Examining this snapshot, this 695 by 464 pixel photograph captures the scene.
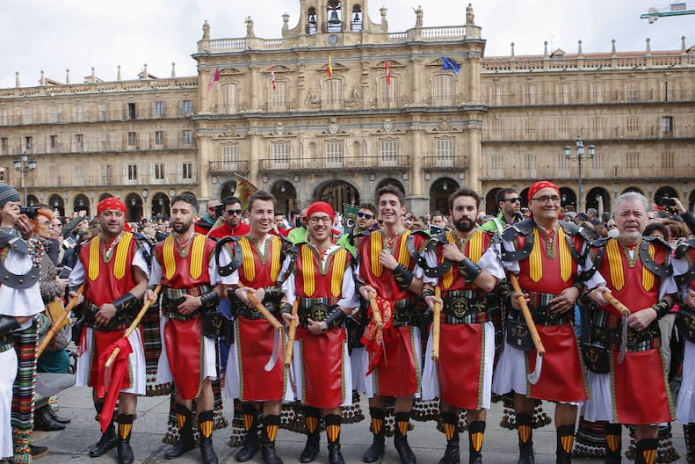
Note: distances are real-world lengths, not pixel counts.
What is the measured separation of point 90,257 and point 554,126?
113 feet

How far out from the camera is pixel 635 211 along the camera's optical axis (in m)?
4.35

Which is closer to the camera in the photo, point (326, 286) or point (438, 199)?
point (326, 286)

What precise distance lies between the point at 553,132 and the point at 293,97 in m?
16.5

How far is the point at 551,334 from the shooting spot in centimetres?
446

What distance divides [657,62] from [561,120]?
7.02 metres

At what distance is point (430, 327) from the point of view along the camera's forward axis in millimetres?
4782

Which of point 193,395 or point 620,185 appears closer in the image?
point 193,395

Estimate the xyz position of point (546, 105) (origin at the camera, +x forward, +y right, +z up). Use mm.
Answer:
(34714, 12456, 7911)

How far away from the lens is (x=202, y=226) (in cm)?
777

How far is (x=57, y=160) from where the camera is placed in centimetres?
4024

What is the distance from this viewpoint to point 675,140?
33804 mm

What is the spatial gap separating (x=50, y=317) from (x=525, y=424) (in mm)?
4792

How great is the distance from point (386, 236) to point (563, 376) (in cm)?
186

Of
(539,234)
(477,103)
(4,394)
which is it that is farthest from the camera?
(477,103)

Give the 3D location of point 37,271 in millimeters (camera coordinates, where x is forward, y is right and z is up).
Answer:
(3880, -2137, -269)

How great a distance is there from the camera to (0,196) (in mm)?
4755

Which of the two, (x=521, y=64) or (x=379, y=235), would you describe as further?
(x=521, y=64)

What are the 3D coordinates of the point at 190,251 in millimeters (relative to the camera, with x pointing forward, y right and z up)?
(4968, -1393, -174)

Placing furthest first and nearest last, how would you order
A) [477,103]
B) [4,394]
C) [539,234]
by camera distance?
[477,103] > [539,234] > [4,394]

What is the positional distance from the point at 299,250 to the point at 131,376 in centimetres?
177

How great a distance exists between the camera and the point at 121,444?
484cm

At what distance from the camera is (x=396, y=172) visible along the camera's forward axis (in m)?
34.1
